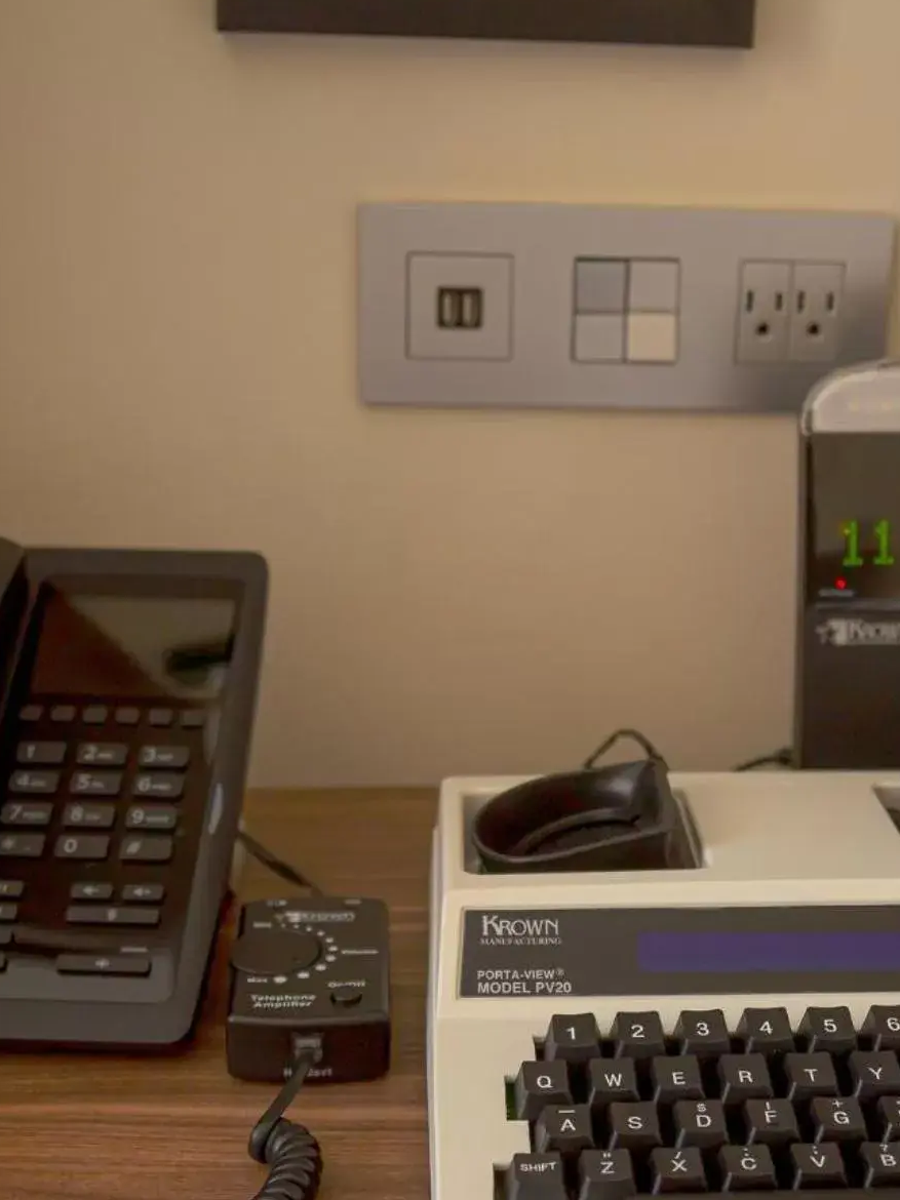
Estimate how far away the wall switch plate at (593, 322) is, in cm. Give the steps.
Edge pixels: (357, 302), (889, 312)
Physical size ≈ 30.7 cm
Size in pixels = √((889 − 357)² + (312 − 302)²) = 532 px
Focal length ≈ 1630 px
Distance from the camera = focal length × physical size ÷ size in pixels = 1630 × 30.7 ÷ 532 = 94.1 cm
